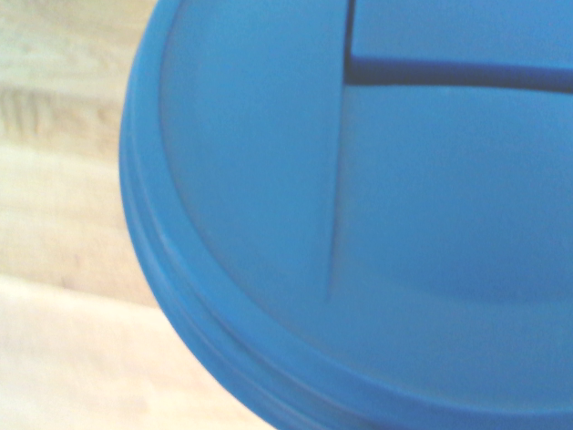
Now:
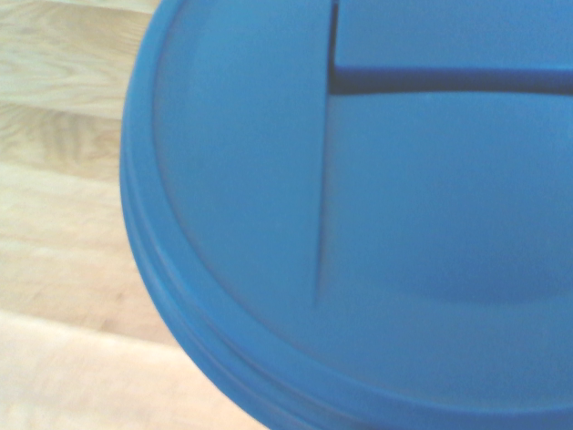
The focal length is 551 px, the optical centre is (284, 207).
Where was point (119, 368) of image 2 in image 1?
[76, 320]
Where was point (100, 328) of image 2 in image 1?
[57, 283]
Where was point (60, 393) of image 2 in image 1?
[23, 341]
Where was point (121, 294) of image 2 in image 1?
[77, 255]
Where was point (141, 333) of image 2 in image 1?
[96, 289]
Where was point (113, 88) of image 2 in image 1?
[69, 65]
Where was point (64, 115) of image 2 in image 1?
[22, 90]
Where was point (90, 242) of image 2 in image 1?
[48, 208]
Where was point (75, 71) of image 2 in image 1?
[32, 48]
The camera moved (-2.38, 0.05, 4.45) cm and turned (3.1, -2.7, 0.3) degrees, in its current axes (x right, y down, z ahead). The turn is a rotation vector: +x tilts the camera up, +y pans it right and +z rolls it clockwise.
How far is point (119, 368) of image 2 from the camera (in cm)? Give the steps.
In image 1: (76, 320)
Lens distortion: small
With the camera's turn undone = (76, 320) rotated by (-3.1, 2.7, -0.3) degrees = (103, 350)
Parallax in y = 350 - 368 = -18 px
Pixels from centre = 350 - 207 = 143 px
Depth = (focal length * move down - pixels from centre * move ahead) / parallax = (551 * 0.05 - 143 * 4.45) / (-18) = (27.55 - 636.35) / (-18) = -608.8 / (-18) = 33.8 cm
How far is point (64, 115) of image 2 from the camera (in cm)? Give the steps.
In image 1: (22, 90)
Lens distortion: small
With the camera's turn undone = (22, 90) rotated by (-3.1, 2.7, -0.3) degrees = (55, 124)
Parallax in x = 55 - 64 = -9 px, too small to triangulate
Estimated depth: about 41.5 cm
